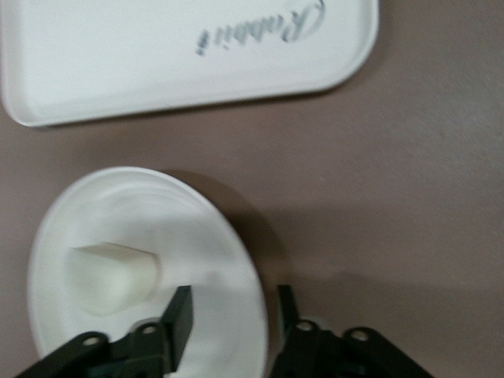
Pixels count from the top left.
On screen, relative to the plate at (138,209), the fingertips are lower.
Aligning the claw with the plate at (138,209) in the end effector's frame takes 0.068 m left and 0.041 m up.
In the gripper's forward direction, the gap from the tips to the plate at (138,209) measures 0.053 m.
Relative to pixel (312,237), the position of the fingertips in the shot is lower.
